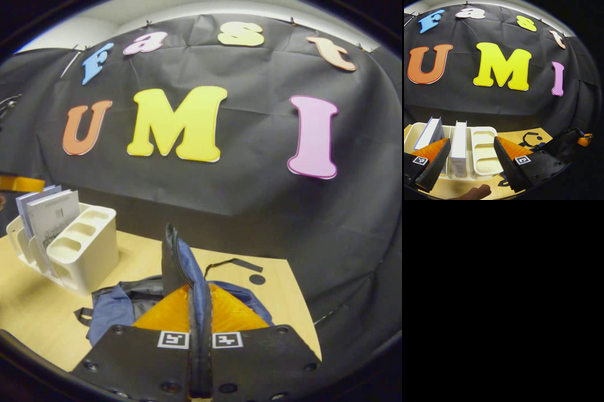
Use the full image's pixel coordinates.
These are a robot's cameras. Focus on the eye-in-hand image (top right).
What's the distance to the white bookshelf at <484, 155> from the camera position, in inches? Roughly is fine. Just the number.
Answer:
9
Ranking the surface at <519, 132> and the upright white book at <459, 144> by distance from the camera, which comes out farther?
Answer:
surface at <519, 132>
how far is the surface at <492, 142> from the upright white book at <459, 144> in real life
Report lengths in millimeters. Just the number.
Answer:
151
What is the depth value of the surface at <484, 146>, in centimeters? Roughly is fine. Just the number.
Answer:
26
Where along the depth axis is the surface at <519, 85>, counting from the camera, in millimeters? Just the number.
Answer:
526
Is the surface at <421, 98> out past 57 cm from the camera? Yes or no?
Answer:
No
